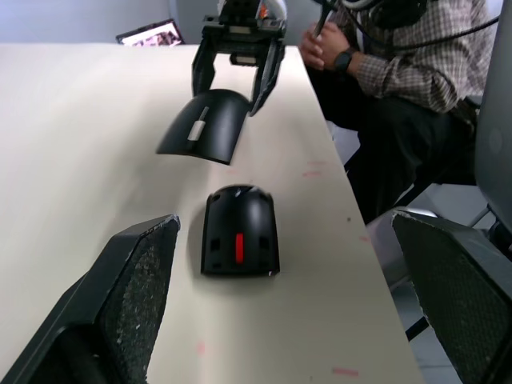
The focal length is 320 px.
- Planning a pinch grasp: is the glossy mouse cover at [241, 231] narrower than the 10 cm finger gap? Answer in JSON.
- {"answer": true}
- Looking at this photo, what's the depth of the glossy mouse cover at [241, 231]? [cm] Answer in JSON.
- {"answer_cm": 23.6}
